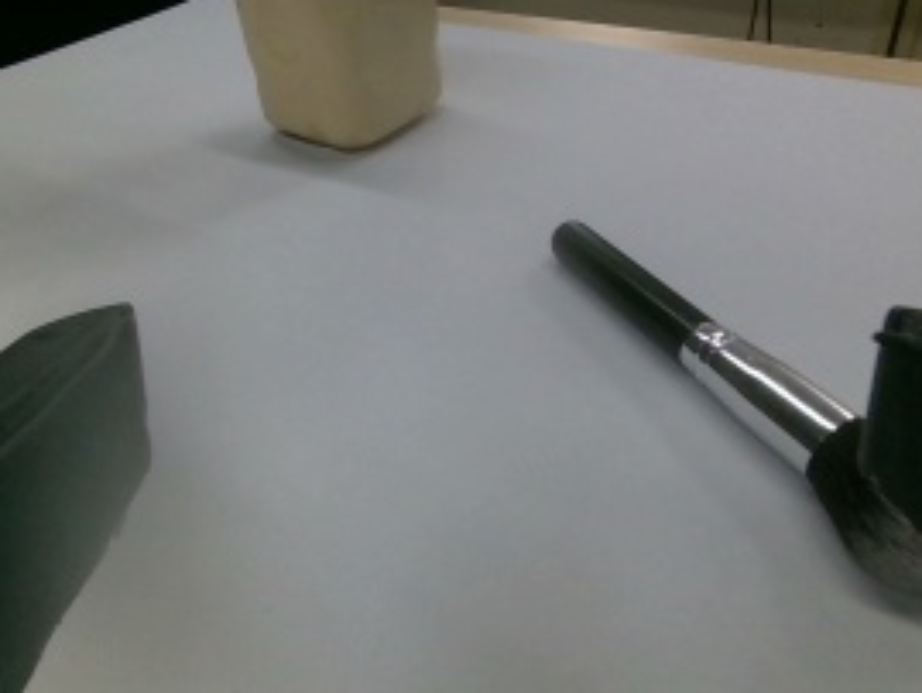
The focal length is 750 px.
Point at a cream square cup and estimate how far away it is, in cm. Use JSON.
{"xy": [334, 18], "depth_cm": 33.8}
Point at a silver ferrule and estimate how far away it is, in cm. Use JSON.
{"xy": [772, 399], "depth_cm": 19.9}
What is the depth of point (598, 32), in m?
0.560
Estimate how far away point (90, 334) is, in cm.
7.9
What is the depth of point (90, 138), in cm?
43.5
